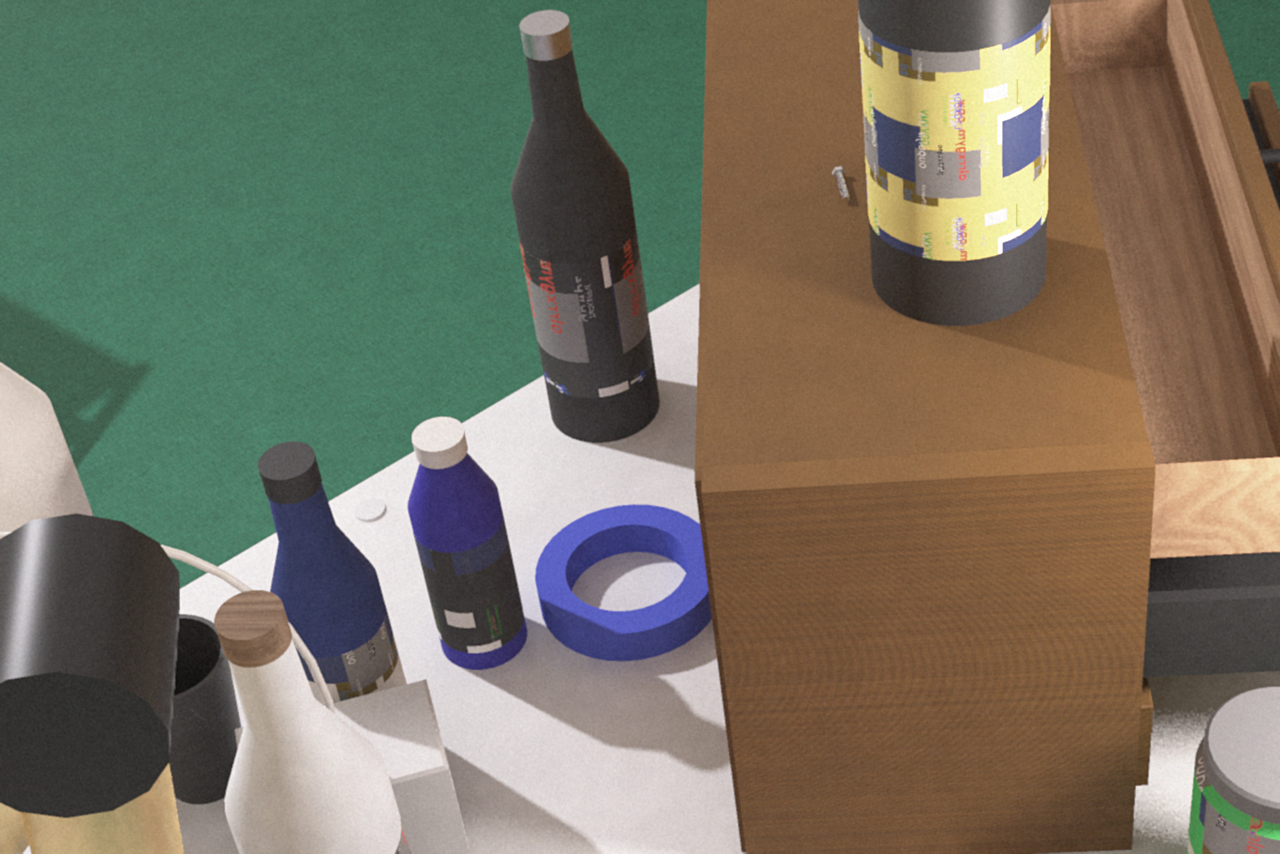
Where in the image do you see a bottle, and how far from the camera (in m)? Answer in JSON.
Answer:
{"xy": [580, 252], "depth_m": 1.327}

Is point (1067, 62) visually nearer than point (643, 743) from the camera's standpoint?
No

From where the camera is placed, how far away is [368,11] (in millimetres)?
3585

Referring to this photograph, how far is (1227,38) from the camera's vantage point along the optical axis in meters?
3.22

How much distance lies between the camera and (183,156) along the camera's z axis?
3293mm

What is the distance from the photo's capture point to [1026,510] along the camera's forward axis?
38.16 inches

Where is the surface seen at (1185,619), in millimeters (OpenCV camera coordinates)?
(272, 96, 1052)

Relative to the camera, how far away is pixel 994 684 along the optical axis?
104.6 centimetres

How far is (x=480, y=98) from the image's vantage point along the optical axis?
3.33m

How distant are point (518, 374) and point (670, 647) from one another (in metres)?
1.53

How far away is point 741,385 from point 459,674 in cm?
34.3

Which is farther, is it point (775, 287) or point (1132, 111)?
point (1132, 111)

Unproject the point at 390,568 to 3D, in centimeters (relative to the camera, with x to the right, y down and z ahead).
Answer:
(-16.1, 9.1, 135.7)

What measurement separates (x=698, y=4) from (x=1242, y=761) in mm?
2640

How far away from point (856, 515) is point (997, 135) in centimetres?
18.7

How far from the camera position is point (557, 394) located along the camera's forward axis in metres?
1.42

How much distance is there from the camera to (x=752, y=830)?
3.695 ft

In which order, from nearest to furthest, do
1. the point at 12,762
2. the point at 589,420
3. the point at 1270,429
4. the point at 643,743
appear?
1. the point at 12,762
2. the point at 1270,429
3. the point at 643,743
4. the point at 589,420
